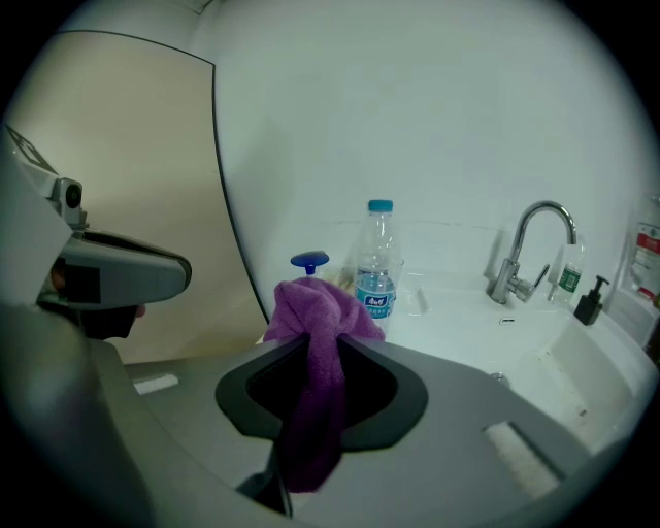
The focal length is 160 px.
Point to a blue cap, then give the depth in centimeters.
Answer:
(381, 206), 18.5 centimeters

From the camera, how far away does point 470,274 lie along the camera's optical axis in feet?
1.129

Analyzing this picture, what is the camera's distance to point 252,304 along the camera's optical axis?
576 mm

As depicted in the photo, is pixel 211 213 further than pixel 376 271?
Yes

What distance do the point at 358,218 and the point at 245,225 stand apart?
40.4 cm

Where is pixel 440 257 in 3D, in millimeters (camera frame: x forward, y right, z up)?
(361, 291, 11)

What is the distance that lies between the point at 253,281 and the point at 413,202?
0.621 meters

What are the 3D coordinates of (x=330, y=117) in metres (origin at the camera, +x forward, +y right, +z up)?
(0.329, 0.001, 0.388)

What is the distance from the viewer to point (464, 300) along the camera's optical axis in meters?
0.315

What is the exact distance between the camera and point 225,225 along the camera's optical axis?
0.500 metres

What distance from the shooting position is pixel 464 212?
1.011ft

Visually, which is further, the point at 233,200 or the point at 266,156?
the point at 233,200

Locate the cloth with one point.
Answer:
(315, 350)

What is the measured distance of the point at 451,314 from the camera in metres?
0.293

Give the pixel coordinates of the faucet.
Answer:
(503, 282)

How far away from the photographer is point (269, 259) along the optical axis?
537 millimetres

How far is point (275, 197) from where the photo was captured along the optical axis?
45.3cm

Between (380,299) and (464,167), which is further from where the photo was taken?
(464,167)

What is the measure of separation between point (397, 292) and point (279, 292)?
35.3 cm

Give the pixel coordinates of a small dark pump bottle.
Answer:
(591, 298)

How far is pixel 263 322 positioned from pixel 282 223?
42.7cm

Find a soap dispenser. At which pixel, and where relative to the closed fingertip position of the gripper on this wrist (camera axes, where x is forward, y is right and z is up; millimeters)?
(309, 261), offset (38, -12, 53)
